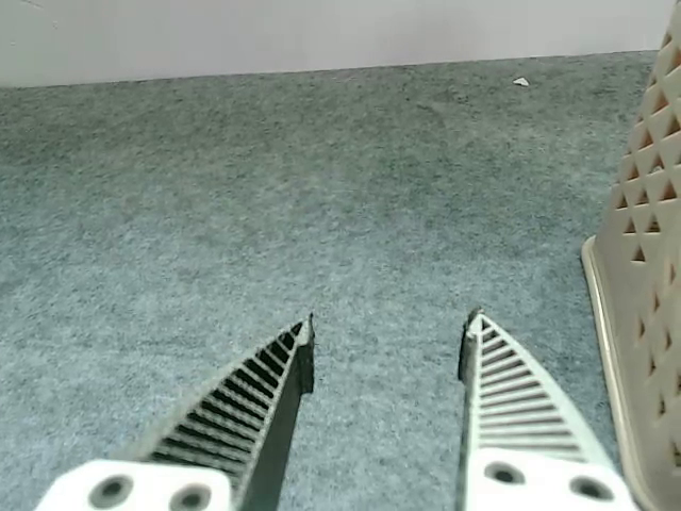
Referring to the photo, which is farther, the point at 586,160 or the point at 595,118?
the point at 595,118

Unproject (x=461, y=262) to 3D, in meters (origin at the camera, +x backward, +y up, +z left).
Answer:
(-0.256, -0.004, -0.065)

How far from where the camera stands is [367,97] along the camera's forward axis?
0.386m

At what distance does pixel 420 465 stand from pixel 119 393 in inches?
5.54

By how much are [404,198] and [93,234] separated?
0.199 meters

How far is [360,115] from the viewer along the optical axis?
1.208 ft

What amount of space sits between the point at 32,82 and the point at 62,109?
0.275ft

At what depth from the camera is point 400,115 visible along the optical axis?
36.2cm

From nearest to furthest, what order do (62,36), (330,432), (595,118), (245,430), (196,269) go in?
(245,430), (330,432), (196,269), (595,118), (62,36)

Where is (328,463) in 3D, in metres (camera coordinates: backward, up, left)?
(-0.192, -0.083, 0.005)

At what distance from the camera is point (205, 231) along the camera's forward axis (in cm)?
29.8

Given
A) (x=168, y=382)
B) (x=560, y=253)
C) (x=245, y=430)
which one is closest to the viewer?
(x=245, y=430)

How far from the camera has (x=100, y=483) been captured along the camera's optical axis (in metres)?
0.072

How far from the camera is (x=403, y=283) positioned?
0.251 m

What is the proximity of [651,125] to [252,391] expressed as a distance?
173 mm

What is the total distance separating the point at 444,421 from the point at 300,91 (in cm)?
30.1

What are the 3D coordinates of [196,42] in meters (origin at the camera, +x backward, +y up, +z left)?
(-0.431, 0.190, 0.128)

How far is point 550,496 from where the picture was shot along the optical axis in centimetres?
6.8

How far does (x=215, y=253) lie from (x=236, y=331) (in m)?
0.060

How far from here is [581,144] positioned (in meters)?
0.314

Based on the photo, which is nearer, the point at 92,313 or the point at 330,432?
the point at 330,432

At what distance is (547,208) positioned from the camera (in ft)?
0.910
